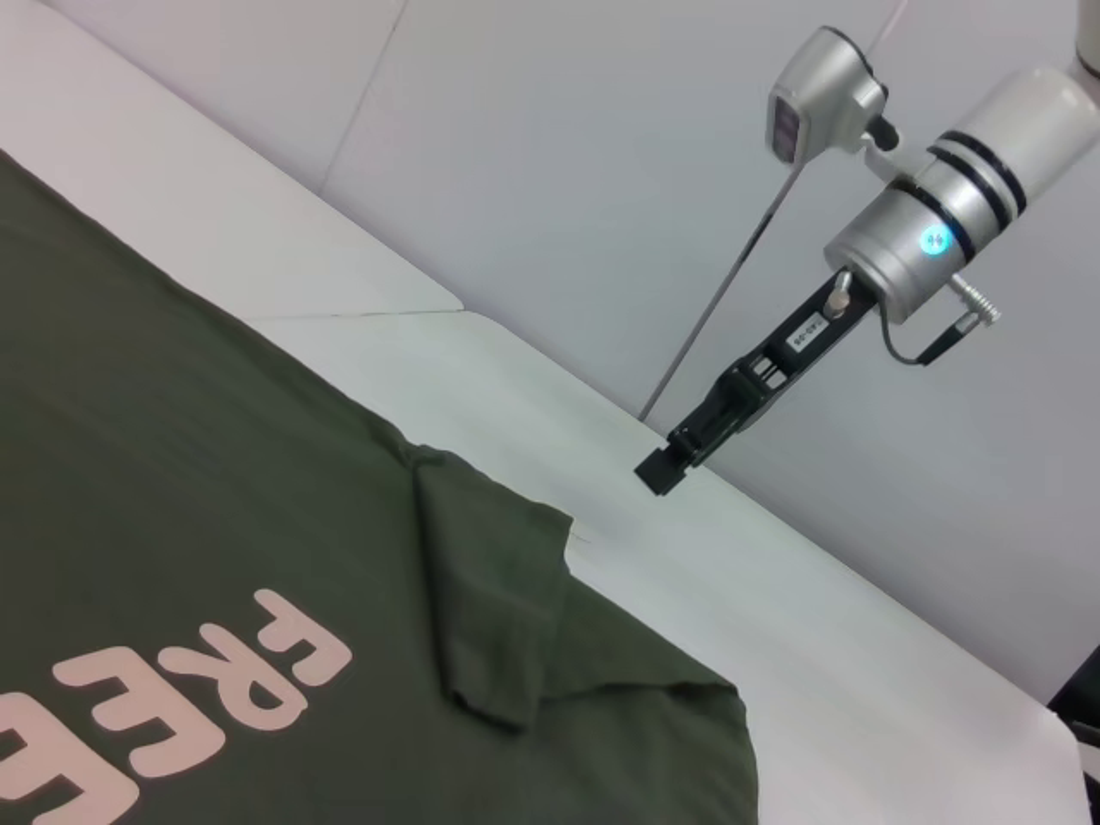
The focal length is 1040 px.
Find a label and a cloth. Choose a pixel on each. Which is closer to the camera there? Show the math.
Label: pixel (815, 325), depth ≈ 51.2 cm
Cloth: pixel (281, 614), depth ≈ 40.7 cm
Comparison: 40.7 < 51.2
Closer to the camera: cloth
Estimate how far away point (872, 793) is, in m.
0.53
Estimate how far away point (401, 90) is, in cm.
94.1
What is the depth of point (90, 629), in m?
0.35
